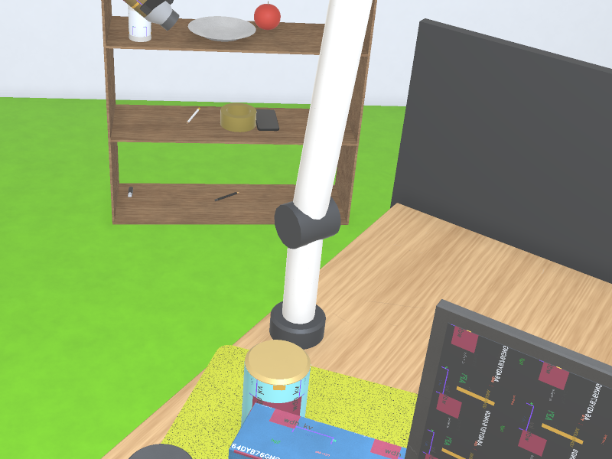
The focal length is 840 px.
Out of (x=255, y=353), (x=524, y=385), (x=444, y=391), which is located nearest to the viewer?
(x=524, y=385)

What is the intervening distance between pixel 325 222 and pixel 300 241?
0.134ft

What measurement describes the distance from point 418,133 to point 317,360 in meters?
0.47

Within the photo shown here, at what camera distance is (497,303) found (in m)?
1.25

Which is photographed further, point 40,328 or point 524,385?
point 40,328

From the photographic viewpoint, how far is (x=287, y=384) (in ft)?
3.00

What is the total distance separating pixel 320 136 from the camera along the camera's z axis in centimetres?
95.5

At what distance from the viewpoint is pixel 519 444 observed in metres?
0.50

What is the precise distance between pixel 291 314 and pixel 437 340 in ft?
2.03

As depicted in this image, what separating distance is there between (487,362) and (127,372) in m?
1.76

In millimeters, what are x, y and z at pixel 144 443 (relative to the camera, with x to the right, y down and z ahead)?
(-185, 245, 969)

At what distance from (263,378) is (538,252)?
62.8 centimetres

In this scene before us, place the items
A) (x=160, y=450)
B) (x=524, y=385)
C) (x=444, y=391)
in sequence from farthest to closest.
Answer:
1. (x=160, y=450)
2. (x=444, y=391)
3. (x=524, y=385)

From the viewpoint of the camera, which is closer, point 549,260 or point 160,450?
point 160,450

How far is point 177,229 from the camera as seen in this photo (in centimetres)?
270.4

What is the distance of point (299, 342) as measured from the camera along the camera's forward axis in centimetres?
111.4

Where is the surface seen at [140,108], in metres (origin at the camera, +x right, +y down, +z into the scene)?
(-0.536, -0.393, 2.735)

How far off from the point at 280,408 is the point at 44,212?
198.3 centimetres

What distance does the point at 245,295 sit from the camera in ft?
8.00

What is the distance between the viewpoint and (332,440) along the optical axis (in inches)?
28.03

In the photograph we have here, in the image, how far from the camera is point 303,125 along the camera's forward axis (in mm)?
2724

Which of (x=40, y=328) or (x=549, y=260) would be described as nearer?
(x=549, y=260)

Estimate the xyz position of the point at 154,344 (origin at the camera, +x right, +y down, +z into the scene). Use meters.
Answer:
(-0.401, 0.304, 2.229)
